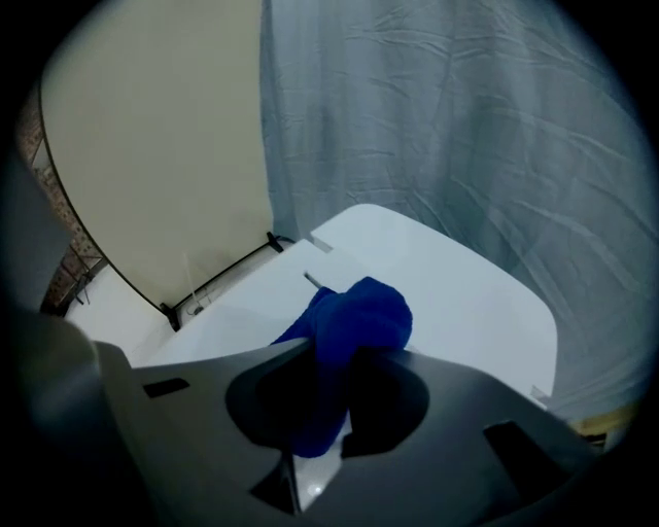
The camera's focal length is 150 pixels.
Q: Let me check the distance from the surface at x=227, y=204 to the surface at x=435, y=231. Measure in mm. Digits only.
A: 823
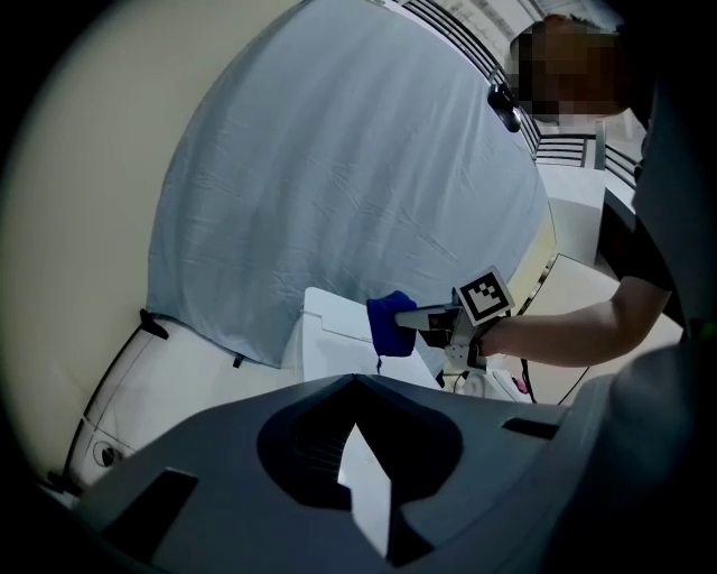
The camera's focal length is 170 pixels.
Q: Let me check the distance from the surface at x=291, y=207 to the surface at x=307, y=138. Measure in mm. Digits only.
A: 247
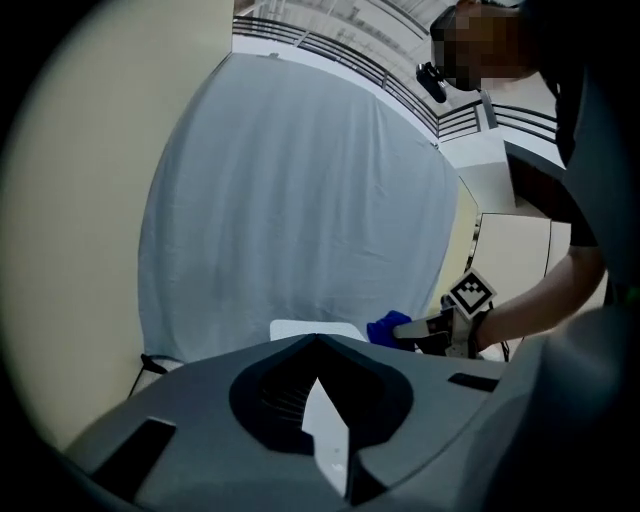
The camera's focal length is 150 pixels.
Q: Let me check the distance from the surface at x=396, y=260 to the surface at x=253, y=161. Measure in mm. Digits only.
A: 897
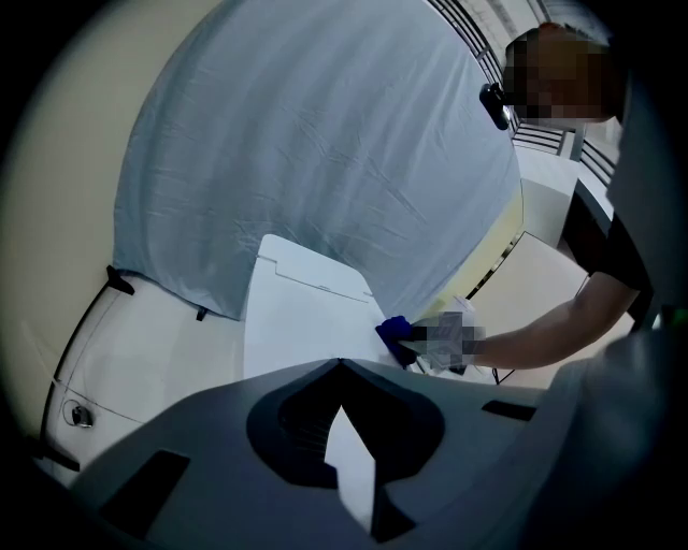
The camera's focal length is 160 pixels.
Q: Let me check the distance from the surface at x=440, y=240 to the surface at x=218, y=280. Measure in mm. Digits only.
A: 1155
